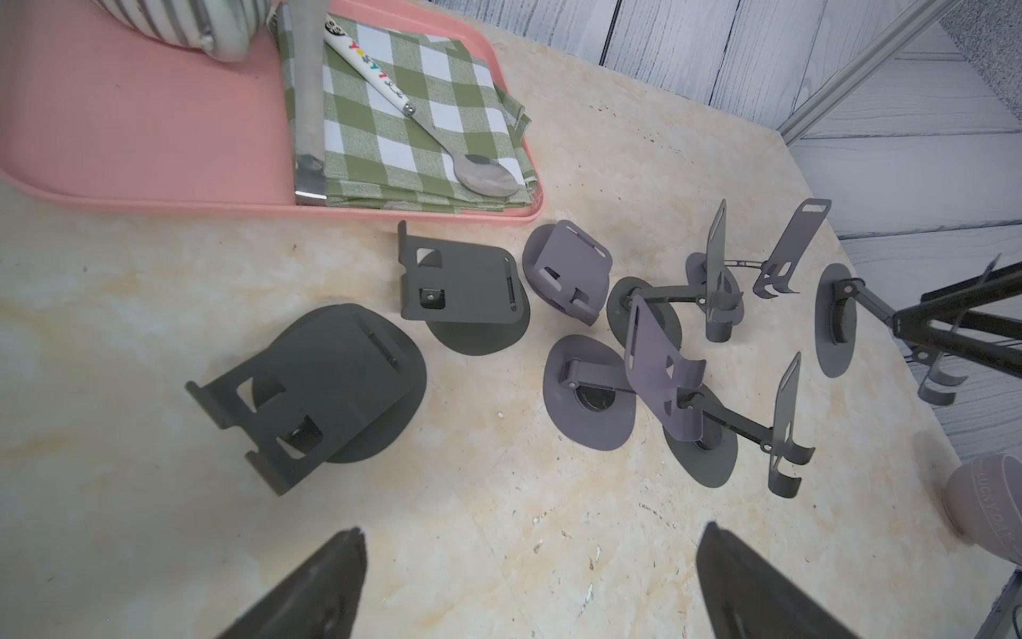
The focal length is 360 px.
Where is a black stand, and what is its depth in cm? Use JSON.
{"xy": [463, 291], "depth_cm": 23.3}
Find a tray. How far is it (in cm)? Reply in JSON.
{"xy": [136, 127], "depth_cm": 19.8}
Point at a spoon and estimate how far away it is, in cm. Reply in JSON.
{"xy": [480, 174], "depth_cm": 27.8}
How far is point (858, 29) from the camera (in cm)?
56.0
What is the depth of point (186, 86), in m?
0.22
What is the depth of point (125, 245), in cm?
17.9
